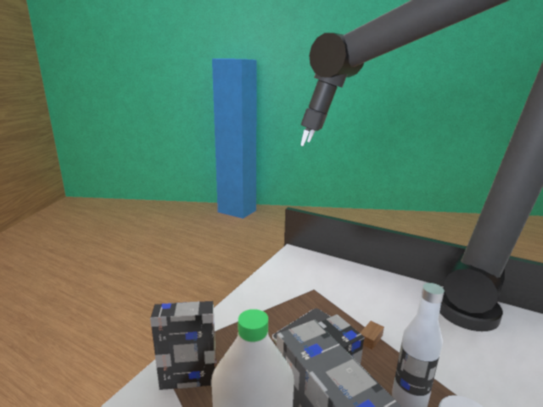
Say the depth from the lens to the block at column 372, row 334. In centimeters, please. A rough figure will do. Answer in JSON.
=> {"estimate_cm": 74}
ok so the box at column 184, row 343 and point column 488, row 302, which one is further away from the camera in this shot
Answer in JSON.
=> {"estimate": "point column 488, row 302"}
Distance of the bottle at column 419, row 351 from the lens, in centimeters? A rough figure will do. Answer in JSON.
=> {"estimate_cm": 55}
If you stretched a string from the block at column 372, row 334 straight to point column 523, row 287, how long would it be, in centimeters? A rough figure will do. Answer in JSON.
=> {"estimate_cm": 43}
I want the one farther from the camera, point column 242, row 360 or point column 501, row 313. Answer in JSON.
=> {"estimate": "point column 501, row 313"}
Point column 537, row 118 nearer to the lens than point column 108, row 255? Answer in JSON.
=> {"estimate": true}
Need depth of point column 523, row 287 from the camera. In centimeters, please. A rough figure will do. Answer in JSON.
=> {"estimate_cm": 86}
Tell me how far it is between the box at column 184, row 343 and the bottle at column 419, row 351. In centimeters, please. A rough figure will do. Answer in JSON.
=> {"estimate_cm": 39}
